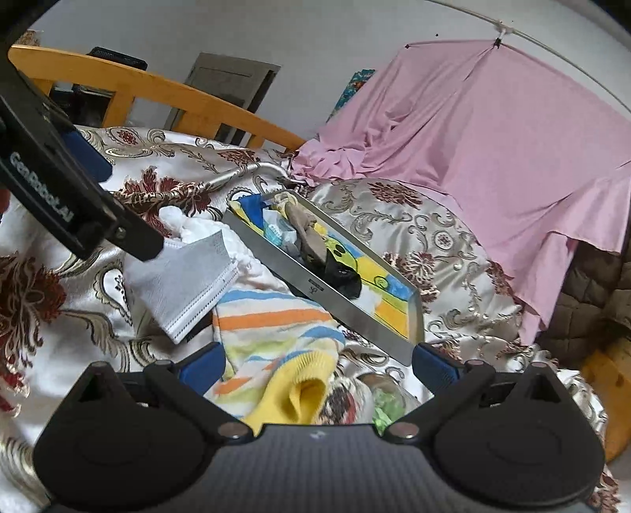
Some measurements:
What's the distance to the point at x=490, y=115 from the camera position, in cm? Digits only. 86.6
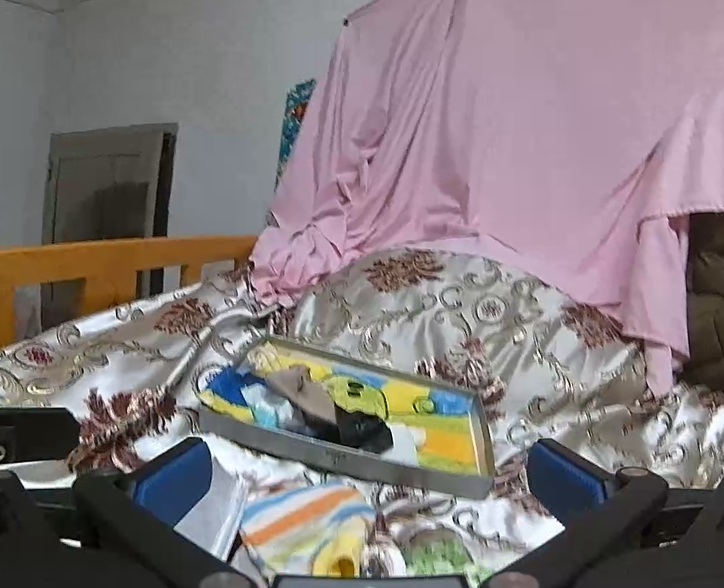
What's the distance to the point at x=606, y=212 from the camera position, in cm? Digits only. 105.2
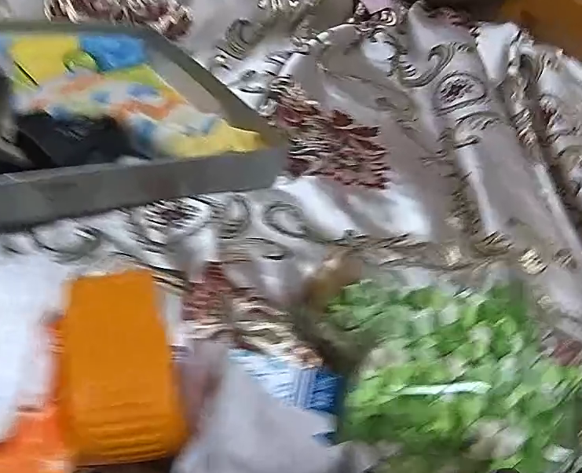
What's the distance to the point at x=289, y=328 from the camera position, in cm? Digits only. 29.1
